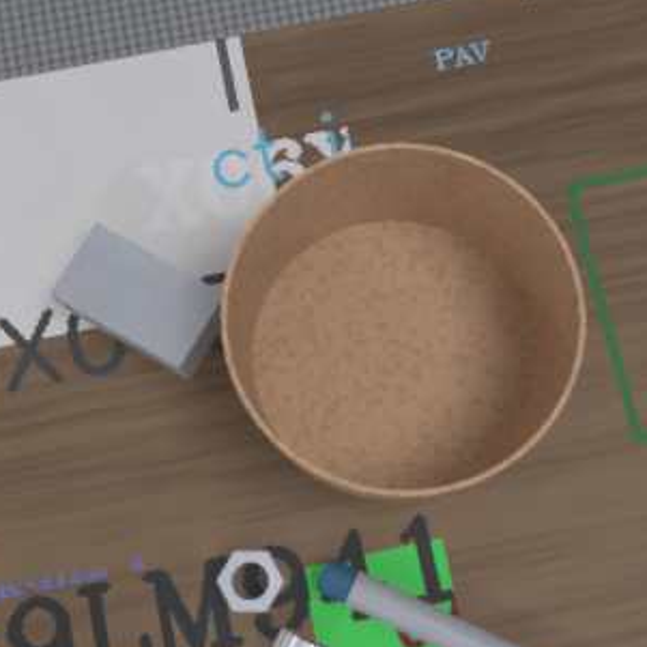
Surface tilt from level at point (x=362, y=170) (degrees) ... 89
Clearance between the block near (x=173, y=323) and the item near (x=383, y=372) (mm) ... 8
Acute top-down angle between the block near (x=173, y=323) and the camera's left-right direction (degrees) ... 30
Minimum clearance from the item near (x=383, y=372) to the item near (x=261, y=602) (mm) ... 29
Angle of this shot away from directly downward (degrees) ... 15
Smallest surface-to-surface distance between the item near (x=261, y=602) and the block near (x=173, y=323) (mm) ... 63
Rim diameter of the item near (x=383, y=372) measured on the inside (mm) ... 103
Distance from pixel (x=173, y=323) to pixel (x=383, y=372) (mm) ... 74
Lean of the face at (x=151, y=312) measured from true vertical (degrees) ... 90
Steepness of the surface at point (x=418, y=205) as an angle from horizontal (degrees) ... 87
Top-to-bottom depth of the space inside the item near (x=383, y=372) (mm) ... 53
